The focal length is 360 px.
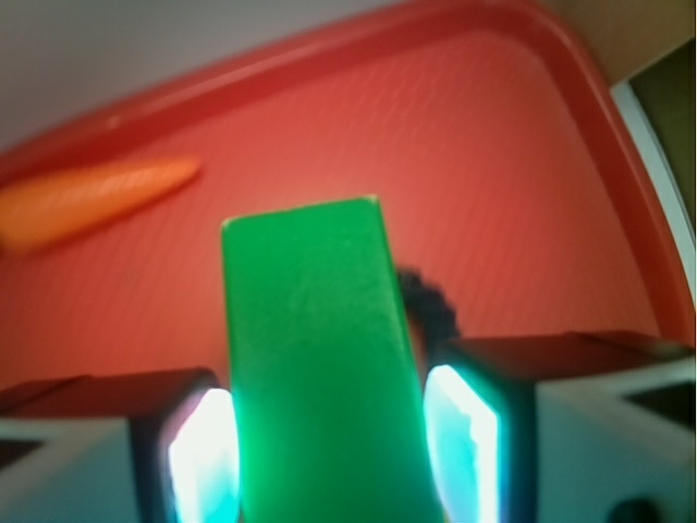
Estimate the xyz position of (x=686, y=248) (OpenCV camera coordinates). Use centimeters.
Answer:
(22.0, -1.1, 20.0)

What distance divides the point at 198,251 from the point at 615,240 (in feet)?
0.710

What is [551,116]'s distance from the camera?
18.5 cm

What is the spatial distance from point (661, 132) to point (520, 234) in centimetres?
12.3

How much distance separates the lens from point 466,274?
17.6cm

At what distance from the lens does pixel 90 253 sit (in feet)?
0.524

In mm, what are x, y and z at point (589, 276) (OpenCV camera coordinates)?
(137, 5, 182)

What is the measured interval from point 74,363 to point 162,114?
0.396ft

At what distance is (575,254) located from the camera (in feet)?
0.598

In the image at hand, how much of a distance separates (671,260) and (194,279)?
241 mm

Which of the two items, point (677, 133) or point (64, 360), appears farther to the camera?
point (677, 133)

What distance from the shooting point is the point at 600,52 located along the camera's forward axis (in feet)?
0.536

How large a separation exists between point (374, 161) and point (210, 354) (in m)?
0.119

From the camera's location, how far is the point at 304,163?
0.561 feet

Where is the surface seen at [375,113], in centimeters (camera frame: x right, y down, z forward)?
(2.2, -7.5, 17.5)

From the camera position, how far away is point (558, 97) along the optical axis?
0.183 meters

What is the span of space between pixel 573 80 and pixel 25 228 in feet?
0.894

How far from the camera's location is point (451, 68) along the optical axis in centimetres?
18.1

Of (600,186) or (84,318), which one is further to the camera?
(600,186)

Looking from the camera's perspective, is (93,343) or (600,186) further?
(600,186)

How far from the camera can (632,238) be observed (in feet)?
0.595
